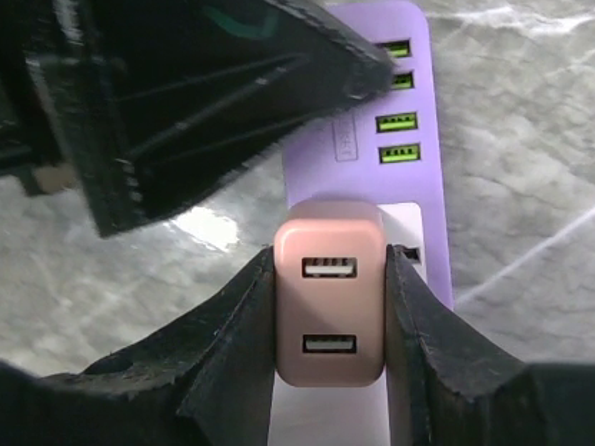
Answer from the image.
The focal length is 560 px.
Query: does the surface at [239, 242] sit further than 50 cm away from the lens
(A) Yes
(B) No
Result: (B) No
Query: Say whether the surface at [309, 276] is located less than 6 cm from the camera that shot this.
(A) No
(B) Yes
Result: (A) No
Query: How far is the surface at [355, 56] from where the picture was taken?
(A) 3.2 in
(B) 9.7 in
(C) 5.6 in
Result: (C) 5.6 in
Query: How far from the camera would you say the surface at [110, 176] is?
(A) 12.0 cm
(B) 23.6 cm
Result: (A) 12.0 cm
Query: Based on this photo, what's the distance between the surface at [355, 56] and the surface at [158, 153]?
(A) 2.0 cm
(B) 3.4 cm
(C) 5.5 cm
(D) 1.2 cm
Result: (C) 5.5 cm
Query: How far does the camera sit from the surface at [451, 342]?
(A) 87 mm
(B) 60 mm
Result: (A) 87 mm
